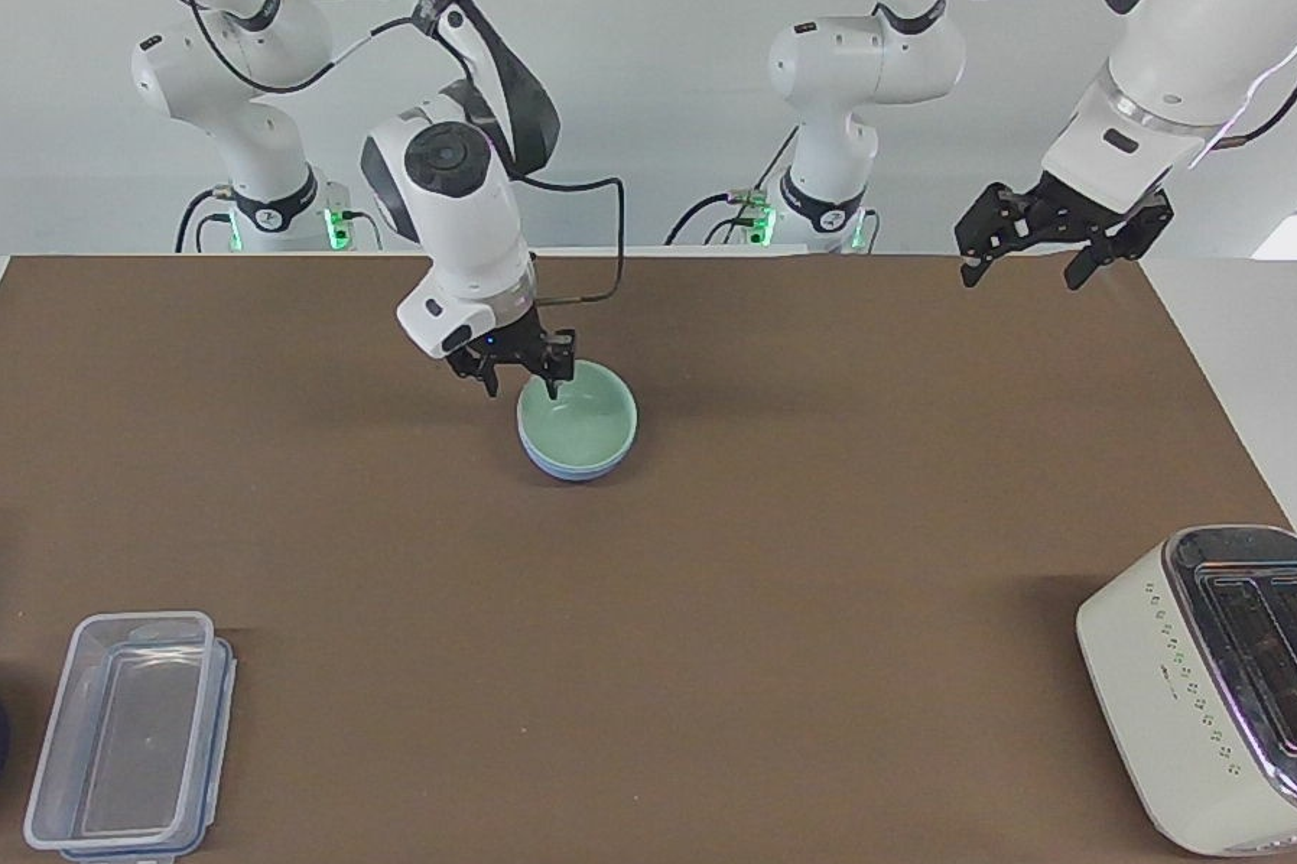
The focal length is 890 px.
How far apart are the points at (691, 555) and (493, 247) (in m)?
0.434
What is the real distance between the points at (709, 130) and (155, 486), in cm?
132.3
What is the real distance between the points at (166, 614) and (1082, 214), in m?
0.907
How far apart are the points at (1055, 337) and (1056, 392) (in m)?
0.095
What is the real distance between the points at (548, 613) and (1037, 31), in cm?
151.6
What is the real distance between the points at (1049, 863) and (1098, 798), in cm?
8.8
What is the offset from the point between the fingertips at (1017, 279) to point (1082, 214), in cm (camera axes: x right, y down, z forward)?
-1.5, -2.8, -11.9
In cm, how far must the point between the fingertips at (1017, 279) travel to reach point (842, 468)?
34.0
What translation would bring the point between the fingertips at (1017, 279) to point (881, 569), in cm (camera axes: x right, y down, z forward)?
-4.1, 28.4, 20.7
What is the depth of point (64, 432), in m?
1.056
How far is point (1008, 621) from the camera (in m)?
0.942
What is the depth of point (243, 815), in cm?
81.7
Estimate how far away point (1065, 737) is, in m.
0.873
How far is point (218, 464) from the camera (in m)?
1.039
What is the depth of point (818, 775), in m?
0.849
